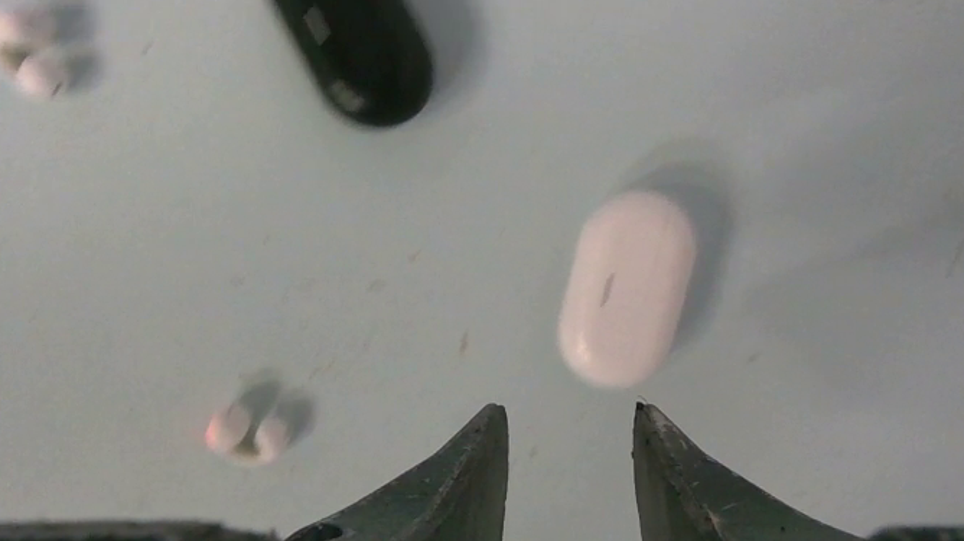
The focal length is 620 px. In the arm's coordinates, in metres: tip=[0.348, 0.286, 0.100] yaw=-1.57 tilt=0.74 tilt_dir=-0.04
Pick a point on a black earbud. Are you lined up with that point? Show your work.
Black earbud: pixel (357, 35)
Spot straight below the gripper: (563, 364)
Offset right in the picture ≈ -0.063 m
Offset up in the picture ≈ 0.105 m
Picture right, in the arm's axes = (cos(yaw), sin(yaw)) = (cos(-1.57), sin(-1.57)) = (0.001, -1.000)
Picture up, in the arm's axes = (-sin(yaw), cos(yaw)) = (1.000, 0.001)
Move = offset right * picture right + offset up * picture up = -0.063 * (0.001, -1.000) + 0.105 * (1.000, 0.001) = (0.105, 0.063) m
Goal = tip + move = (0.348, 0.286) + (0.105, 0.063) = (0.453, 0.349) m
Distance to move = sqrt(0.105^2 + 0.063^2) = 0.122 m
Lined up (within 0.02 m)? 0.122 >= 0.02, so no
